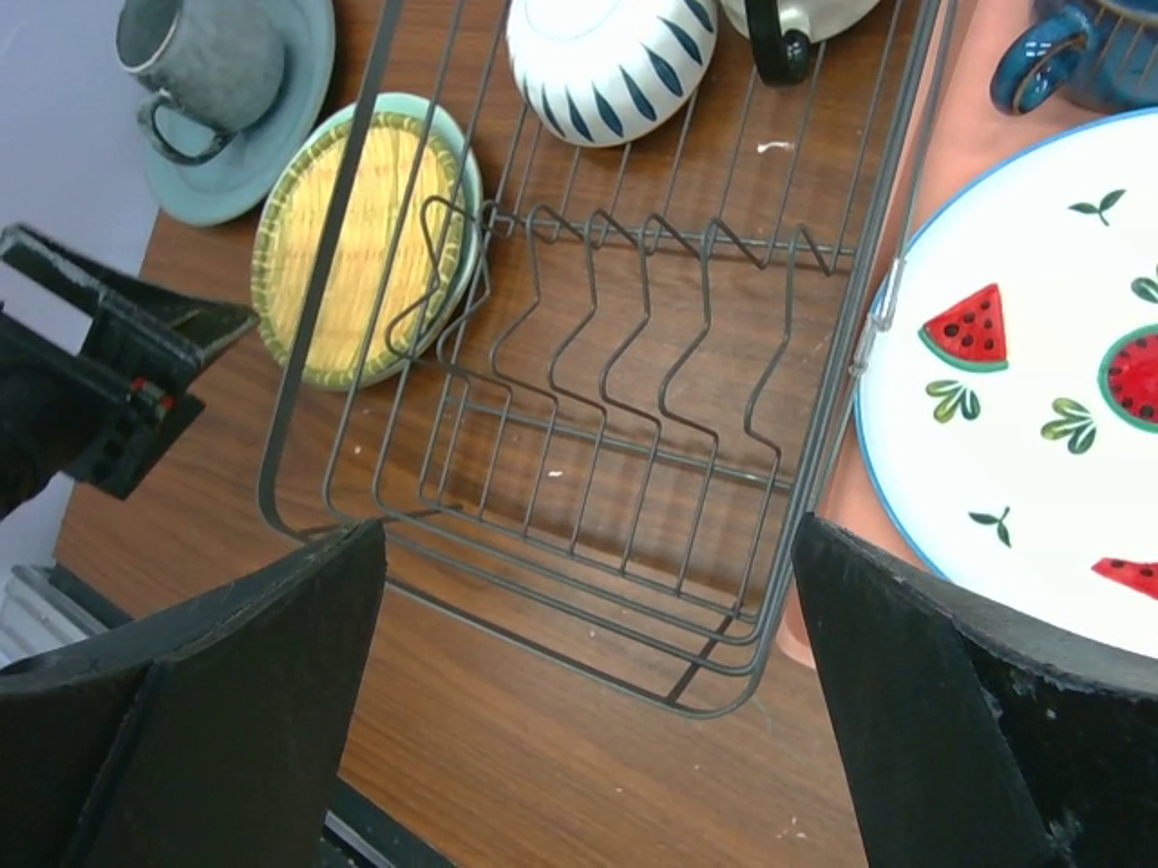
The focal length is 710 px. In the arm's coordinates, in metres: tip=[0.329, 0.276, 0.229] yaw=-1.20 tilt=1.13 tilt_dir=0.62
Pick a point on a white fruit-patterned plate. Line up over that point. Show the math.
White fruit-patterned plate: pixel (1050, 398)
Going straight down, the gripper lands at: (798, 560)
Gap right in the image ≈ 0.105 m
Gap up in the image ≈ 0.059 m
Image right, in the arm's axes = (cos(yaw), sin(yaw)) = (cos(-1.20), sin(-1.20)) = (0.362, -0.932)
Image up, in the arm's axes = (-sin(yaw), cos(yaw)) = (0.932, 0.362)
Move = gap right × image right + gap up × image up = 0.105 × (0.362, -0.932) + 0.059 × (0.932, 0.362) = (0.093, -0.077) m
Goal = tip + move = (0.329, 0.276) + (0.093, -0.077) = (0.422, 0.199) m
Length of the move = √(0.093² + (-0.077)²) = 0.121 m
Already lined up (within 0.02 m)? 0.121 ≥ 0.02, so no
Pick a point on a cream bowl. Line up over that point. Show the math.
Cream bowl: pixel (607, 64)
Going straight down, the gripper lands at: (798, 560)
Gap right in the image ≈ -0.059 m
Gap up in the image ≈ 0.230 m
Image right, in the arm's axes = (cos(yaw), sin(yaw)) = (cos(-1.20), sin(-1.20)) = (0.362, -0.932)
Image up, in the arm's axes = (-sin(yaw), cos(yaw)) = (0.932, 0.362)
Move = gap right × image right + gap up × image up = -0.059 × (0.362, -0.932) + 0.230 × (0.932, 0.362) = (0.193, 0.138) m
Goal = tip + move = (0.329, 0.276) + (0.193, 0.138) = (0.522, 0.414) m
Length of the move = √(0.193² + 0.138²) = 0.237 m
Already lined up (within 0.02 m)? 0.237 ≥ 0.02, so no
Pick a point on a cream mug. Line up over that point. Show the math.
Cream mug: pixel (797, 28)
Going straight down, the gripper lands at: (798, 560)
Gap right in the image ≈ 0.025 m
Gap up in the image ≈ 0.233 m
Image right, in the arm's axes = (cos(yaw), sin(yaw)) = (cos(-1.20), sin(-1.20)) = (0.362, -0.932)
Image up, in the arm's axes = (-sin(yaw), cos(yaw)) = (0.932, 0.362)
Move = gap right × image right + gap up × image up = 0.025 × (0.362, -0.932) + 0.233 × (0.932, 0.362) = (0.226, 0.061) m
Goal = tip + move = (0.329, 0.276) + (0.226, 0.061) = (0.555, 0.337) m
Length of the move = √(0.226² + 0.061²) = 0.234 m
Already lined up (within 0.02 m)? 0.234 ≥ 0.02, so no
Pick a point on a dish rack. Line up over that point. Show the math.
Dish rack: pixel (673, 243)
Going straight down, the gripper lands at: (798, 560)
Gap right in the image ≈ -0.054 m
Gap up in the image ≈ 0.169 m
Image right, in the arm's axes = (cos(yaw), sin(yaw)) = (cos(-1.20), sin(-1.20)) = (0.362, -0.932)
Image up, in the arm's axes = (-sin(yaw), cos(yaw)) = (0.932, 0.362)
Move = gap right × image right + gap up × image up = -0.054 × (0.362, -0.932) + 0.169 × (0.932, 0.362) = (0.138, 0.112) m
Goal = tip + move = (0.329, 0.276) + (0.138, 0.112) = (0.467, 0.388) m
Length of the move = √(0.138² + 0.112²) = 0.178 m
Already lined up (within 0.02 m)? 0.178 ≥ 0.02, so no
